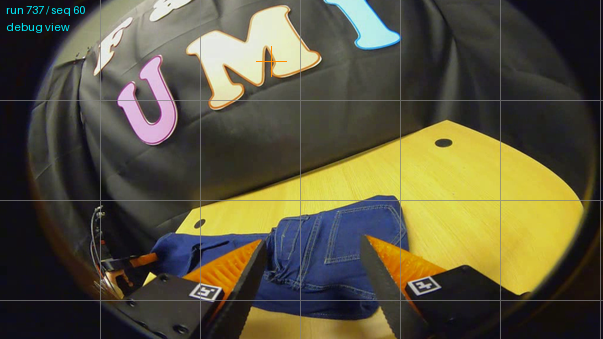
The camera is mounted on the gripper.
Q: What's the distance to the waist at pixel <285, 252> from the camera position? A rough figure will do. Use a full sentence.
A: From the viewpoint of this photo, the waist at pixel <285, 252> is 28 cm away.
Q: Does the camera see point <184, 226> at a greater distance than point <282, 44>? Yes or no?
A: yes
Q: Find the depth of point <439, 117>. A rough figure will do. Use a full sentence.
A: The estimated depth of point <439, 117> from the camera is 56 cm.
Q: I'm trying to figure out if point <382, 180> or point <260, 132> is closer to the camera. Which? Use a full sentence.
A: Of point <382, 180> and point <260, 132>, nearest the camera position is point <382, 180>.
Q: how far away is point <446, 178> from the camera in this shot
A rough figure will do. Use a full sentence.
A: The estimated depth of point <446, 178> from the camera is 35 cm.
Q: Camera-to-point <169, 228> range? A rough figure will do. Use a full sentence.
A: Point <169, 228> has a depth from the camera of 70 cm.
